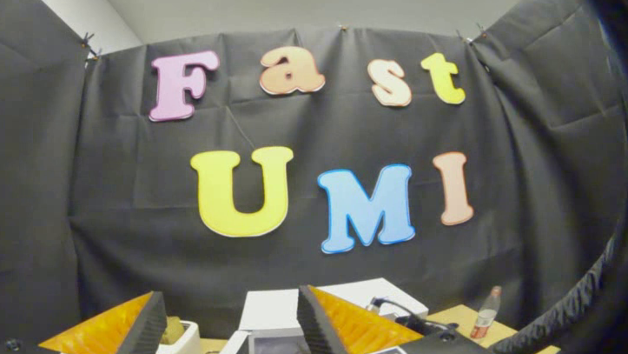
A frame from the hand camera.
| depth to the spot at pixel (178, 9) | 194.2 cm. |
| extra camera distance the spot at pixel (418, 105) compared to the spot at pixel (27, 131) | 62.6 cm. |
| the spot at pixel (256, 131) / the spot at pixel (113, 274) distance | 79.9 cm. |
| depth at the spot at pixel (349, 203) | 98.3 cm. |
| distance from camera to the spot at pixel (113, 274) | 73.9 cm. |
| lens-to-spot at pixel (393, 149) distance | 106.3 cm. |
